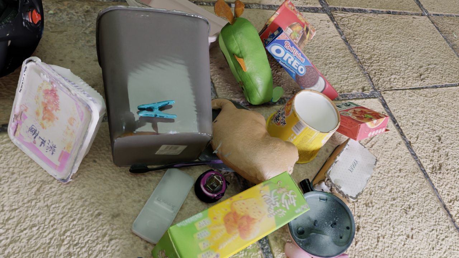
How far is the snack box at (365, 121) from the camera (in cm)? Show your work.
Edges: (338, 110), (389, 130)
Physical size ≈ 12.7 cm
Size in pixels = √((389 − 338)² + (130 − 110)²) = 55 px
Focal length ≈ 330 px
Distance = focal length × physical size / size in pixels = 330 × 12.7 / 55 = 76.2 cm
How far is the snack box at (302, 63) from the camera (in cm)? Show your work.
Edges: (272, 33), (332, 100)
Physical size ≈ 21.1 cm
Size in pixels = √((332 − 272)² + (100 − 33)²) = 90 px
Distance = focal length × physical size / size in pixels = 330 × 21.1 / 90 = 77.4 cm
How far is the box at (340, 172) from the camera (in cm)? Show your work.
Edges: (358, 141), (324, 191)
Physical size ≈ 12.9 cm
Size in pixels = √((358 − 324)² + (191 − 141)²) = 60 px
Distance = focal length × physical size / size in pixels = 330 × 12.9 / 60 = 71.0 cm
